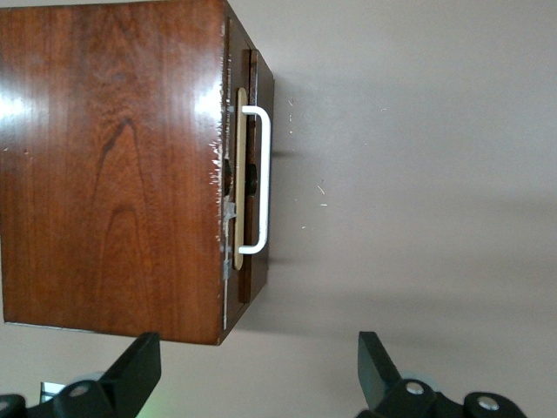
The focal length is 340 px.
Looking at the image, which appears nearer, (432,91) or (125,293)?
(125,293)

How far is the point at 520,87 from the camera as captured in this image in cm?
46.9

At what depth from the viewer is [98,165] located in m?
0.348

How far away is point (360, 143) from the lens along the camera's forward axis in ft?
1.665

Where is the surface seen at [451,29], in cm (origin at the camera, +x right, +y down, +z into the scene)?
(24.2, -26.1, 47.6)

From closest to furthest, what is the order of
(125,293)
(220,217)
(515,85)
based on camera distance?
1. (220,217)
2. (125,293)
3. (515,85)

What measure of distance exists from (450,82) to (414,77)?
5.0cm

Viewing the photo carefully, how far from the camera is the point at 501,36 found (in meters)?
0.467

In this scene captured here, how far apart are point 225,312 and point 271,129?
0.959 ft

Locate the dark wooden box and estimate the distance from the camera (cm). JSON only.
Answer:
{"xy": [114, 166], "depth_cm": 34.6}

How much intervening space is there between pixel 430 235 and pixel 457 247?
4.3cm

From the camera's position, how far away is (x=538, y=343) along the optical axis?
494 mm

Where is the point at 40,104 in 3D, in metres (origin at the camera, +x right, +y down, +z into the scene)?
(-0.254, -0.115, 0.352)

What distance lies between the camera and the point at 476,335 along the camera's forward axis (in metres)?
0.506

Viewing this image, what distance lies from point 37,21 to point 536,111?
62.2 cm

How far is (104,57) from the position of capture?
33.7cm

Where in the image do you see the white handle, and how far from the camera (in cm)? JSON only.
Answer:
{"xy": [262, 178], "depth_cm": 37.5}

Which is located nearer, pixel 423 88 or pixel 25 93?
pixel 25 93

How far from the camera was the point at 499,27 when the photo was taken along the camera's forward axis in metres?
0.466
